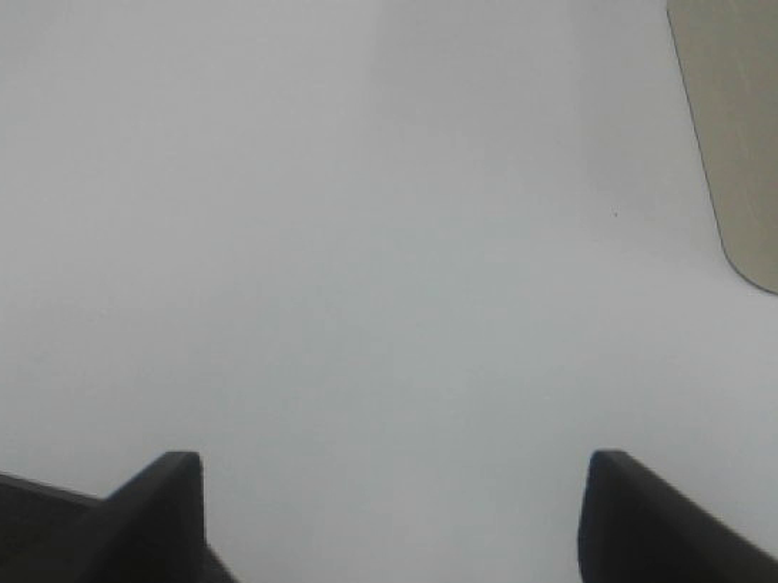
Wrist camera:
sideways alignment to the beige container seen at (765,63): Right by 8.5 inches.
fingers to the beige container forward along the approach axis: 12.7 inches.
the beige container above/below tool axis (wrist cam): Up by 2.4 inches.
